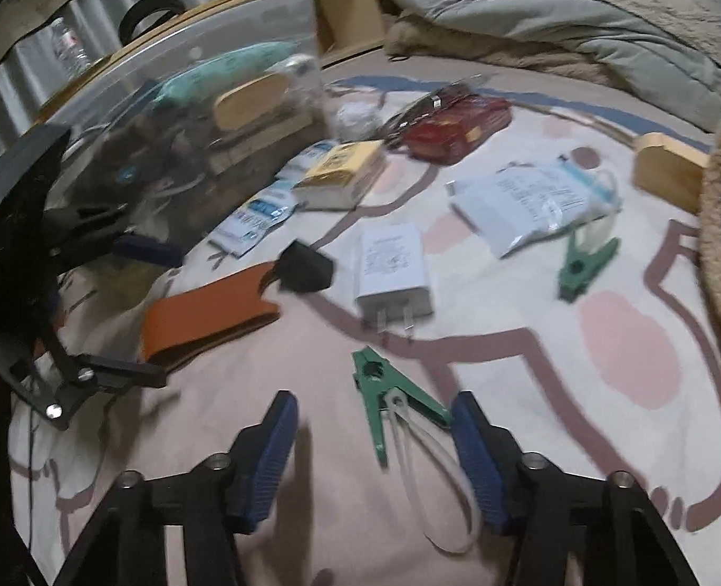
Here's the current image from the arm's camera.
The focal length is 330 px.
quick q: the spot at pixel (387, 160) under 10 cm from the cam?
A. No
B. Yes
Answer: A. No
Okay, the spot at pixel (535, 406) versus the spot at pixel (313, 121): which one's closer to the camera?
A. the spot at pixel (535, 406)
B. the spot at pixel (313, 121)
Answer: A. the spot at pixel (535, 406)
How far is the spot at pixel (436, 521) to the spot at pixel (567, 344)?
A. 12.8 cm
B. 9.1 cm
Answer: B. 9.1 cm
